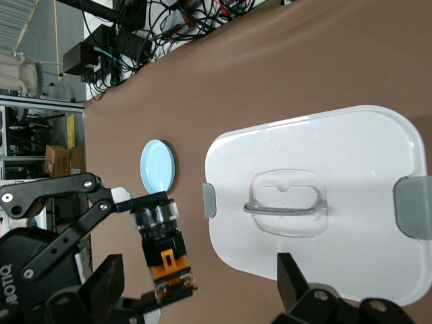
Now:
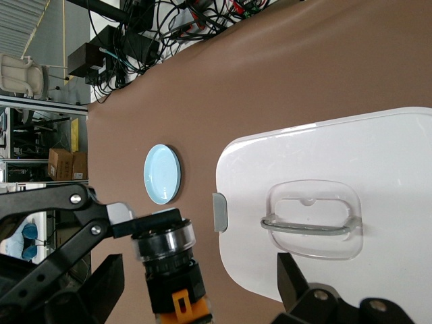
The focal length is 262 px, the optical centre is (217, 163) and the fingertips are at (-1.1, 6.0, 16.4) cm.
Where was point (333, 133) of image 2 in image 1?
[304, 128]
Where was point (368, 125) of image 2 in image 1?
[333, 121]
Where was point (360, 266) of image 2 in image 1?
[326, 241]
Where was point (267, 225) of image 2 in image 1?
[249, 210]
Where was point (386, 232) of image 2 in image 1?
[346, 212]
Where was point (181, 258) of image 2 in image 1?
[167, 226]
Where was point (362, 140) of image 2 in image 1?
[327, 134]
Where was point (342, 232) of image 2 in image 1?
[310, 212]
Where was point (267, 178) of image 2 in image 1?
[249, 168]
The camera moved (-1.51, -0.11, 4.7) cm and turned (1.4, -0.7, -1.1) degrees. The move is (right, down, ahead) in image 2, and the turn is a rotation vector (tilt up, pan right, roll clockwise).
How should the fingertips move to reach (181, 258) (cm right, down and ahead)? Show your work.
Same point in image 1: (167, 226)
Lens distortion: small
Corrected for the turn = (167, 226) rotated by (-1.4, 0.7, 1.1) degrees = (169, 232)
Parallax in y = 232 − 258 = -26 px
Pixels from centre = 232 − 163 = 69 px
Depth = (focal length × move down − pixels from centre × move ahead) / parallax = (262 × (-0.11) − 69 × 4.7) / (-26) = (-28.82 − 324.3) / (-26) = -353.12 / (-26) = 13.6 cm
Right of the camera = (x − centre x) × depth / focal length = (181 − 217) × 13.6 / 262 = -1.9 cm
Down from the camera = (y − centre y) × depth / focal length = (258 − 163) × 13.6 / 262 = 4.9 cm
Offset = (right, down, depth) − fingertips = (-1.9, 4.9, 13.6) − (-1.1, 6.0, 16.4) = (-0.8, -1.1, -2.8) cm
Would closing now pinch that exact spot? maybe
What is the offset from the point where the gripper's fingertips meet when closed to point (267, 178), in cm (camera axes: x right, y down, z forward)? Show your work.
Same point in image 1: (249, 168)
Lens distortion: small
Corrected for the turn = (249, 168) rotated by (-1.4, 0.7, 1.1) degrees = (252, 175)
Parallax in x = 252 − 267 = -15 px
Pixels from centre = 252 − 217 = 35 px
Depth = (focal length × move right − pixels from centre × move ahead) / parallax = (262 × (-1.51) − 35 × 4.7) / (-15) = (-395.62 − 164.5) / (-15) = -560.12 / (-15) = 37.3 cm
Right of the camera = (x − centre x) × depth / focal length = (267 − 217) × 37.3 / 262 = 7.1 cm
Down from the camera = (y − centre y) × depth / focal length = (178 − 163) × 37.3 / 262 = 2.1 cm
Offset = (right, down, depth) − fingertips = (7.1, 2.1, 37.3) − (-1.1, 6.0, 16.4) = (8.2, -3.9, 20.9) cm
Would closing now pinch that exact spot? no
